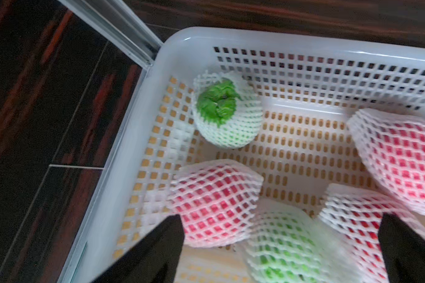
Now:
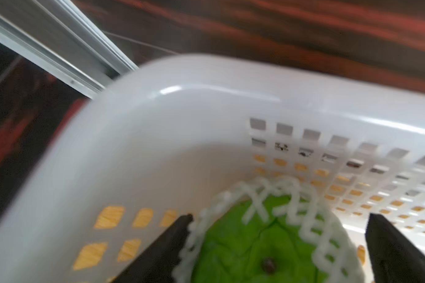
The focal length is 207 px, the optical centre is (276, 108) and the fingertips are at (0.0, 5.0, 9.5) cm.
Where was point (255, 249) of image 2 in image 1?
[220, 94]
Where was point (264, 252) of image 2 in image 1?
[223, 94]
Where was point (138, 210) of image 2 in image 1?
[181, 82]
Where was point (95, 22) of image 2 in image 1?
[141, 19]
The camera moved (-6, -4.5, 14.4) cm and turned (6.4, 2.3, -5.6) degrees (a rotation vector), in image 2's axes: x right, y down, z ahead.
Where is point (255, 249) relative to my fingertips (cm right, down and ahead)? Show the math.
Match in image 1: (220, 94)
Lens distortion: small, but non-square pixels can throw off triangulation
Depth ≈ 7.7 cm
Right of the camera ≈ -0.8 cm
Down from the camera ≈ 4.9 cm
From the fingertips = (right, down, depth) - fingertips = (-0.8, 4.9, 7.7) - (0.0, 5.0, 9.5) = (-0.8, -0.1, -1.8) cm
Would closing now pinch that exact spot? yes
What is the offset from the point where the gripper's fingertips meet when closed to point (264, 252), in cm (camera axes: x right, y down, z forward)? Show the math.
Match in image 1: (223, 94)
Lens distortion: small
Without the rotation = (223, 94) rotated by (-6.4, -2.3, 5.6) degrees = (215, 112)
Disparity in y = 112 - 252 = -140 px
Pixels from centre = 112 - 108 = 4 px
Depth = (focal length · move down - pixels from centre · move ahead) / disparity = (207 · (-4.5) - 4 · 14.4) / (-140) = (-931.5 - 57.6) / (-140) = -989.1 / (-140) = 7.1 cm
Right of the camera ≈ -0.4 cm
Down from the camera ≈ 4.6 cm
From the fingertips = (right, down, depth) - fingertips = (-0.4, 4.6, 7.1) - (0.0, 5.0, 9.5) = (-0.4, -0.4, -2.4) cm
Would closing now pinch that exact spot? maybe
